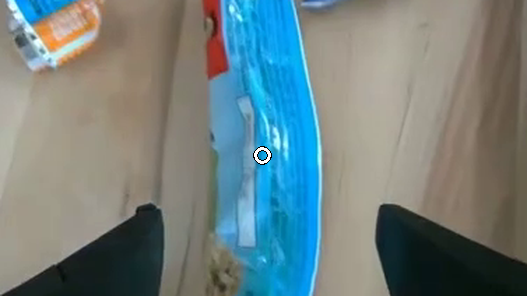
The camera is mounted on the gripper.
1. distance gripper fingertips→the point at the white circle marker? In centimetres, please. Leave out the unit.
3.1
